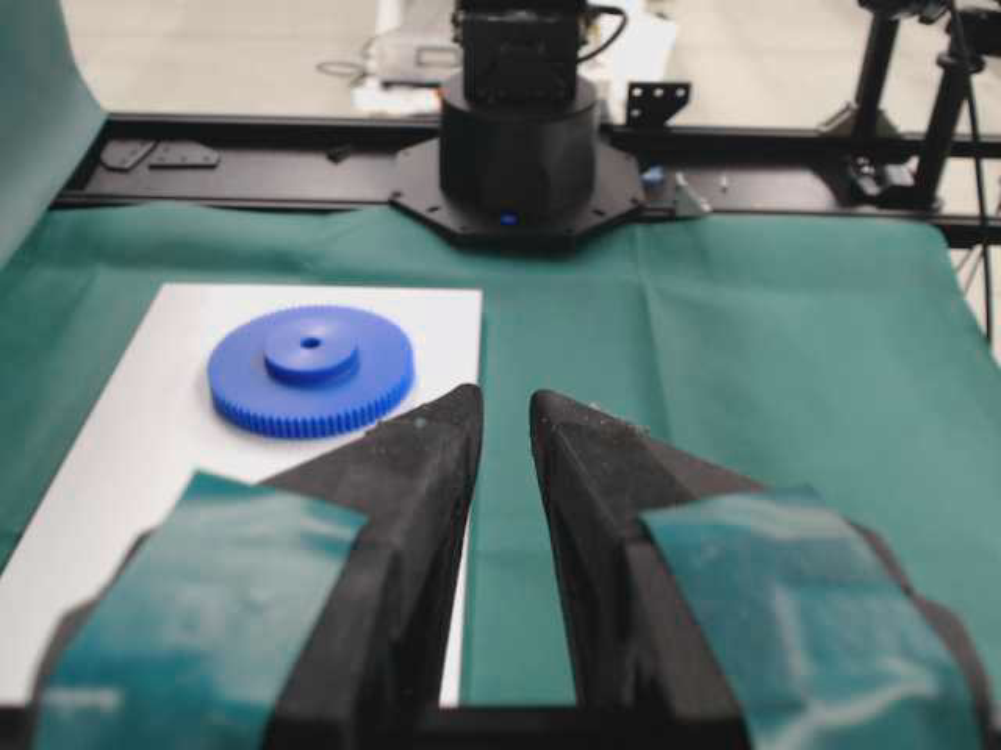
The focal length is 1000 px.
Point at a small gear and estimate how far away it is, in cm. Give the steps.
Position in the image: (304, 374)
Edge pixels: (208, 372), (413, 372)
Span in the image = 413 - 208 = 205 px
Physical span ≈ 12.3 cm
Distance from the camera = focal length · physical span / span in the image = 1000 · 12.3 / 205 = 60.0 cm
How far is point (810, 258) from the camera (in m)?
0.742
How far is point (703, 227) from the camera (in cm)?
77.9
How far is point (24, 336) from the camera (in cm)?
66.8
